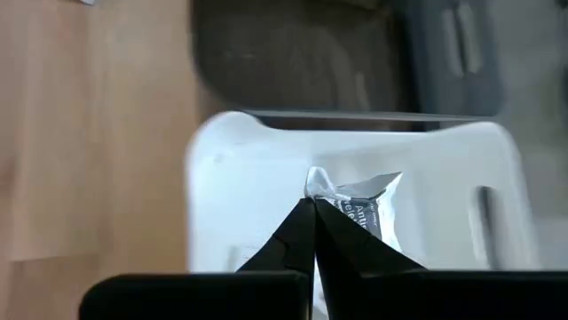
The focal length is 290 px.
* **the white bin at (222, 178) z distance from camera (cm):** 18.9
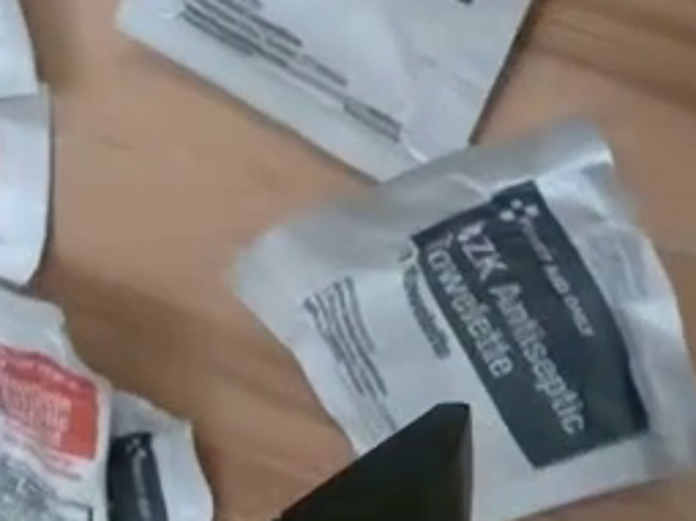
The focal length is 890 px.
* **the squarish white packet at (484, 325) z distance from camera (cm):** 11.1
